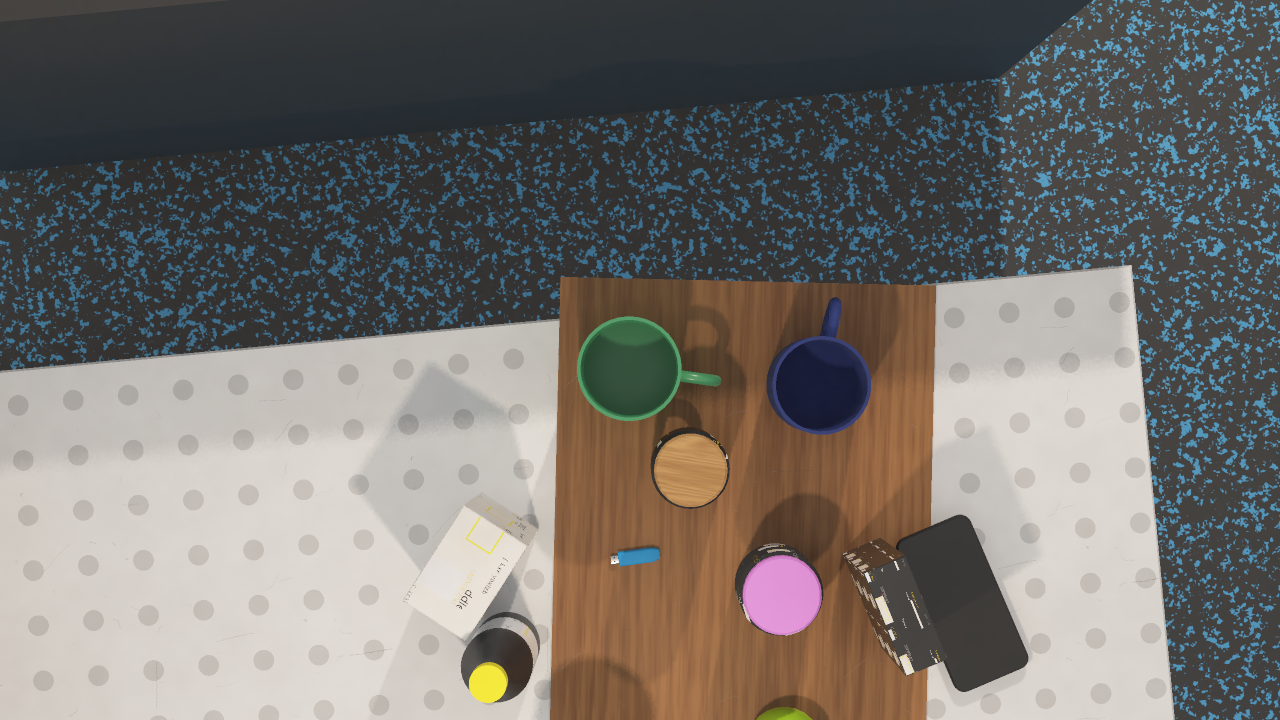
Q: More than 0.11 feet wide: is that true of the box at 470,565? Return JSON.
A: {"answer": true}
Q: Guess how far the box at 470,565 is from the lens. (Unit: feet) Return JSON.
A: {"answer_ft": 5.5}
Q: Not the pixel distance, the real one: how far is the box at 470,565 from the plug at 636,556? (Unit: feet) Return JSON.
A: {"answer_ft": 0.7}
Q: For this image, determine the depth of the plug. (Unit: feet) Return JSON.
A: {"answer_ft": 6.0}
